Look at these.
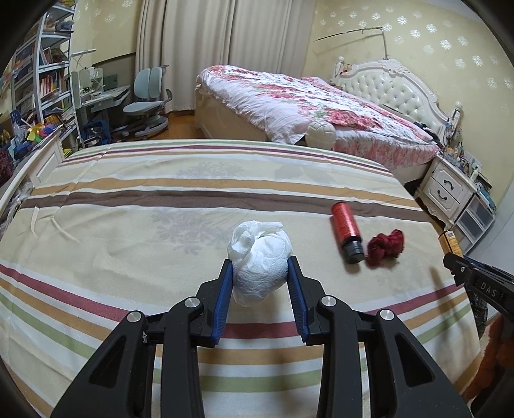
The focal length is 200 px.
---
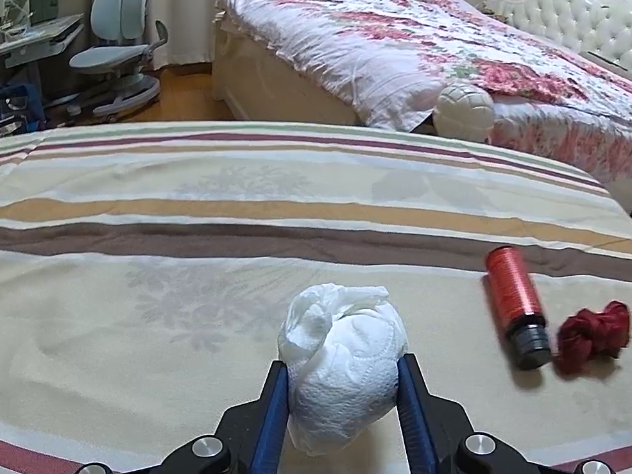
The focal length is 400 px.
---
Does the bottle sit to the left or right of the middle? right
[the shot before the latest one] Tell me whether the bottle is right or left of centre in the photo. right
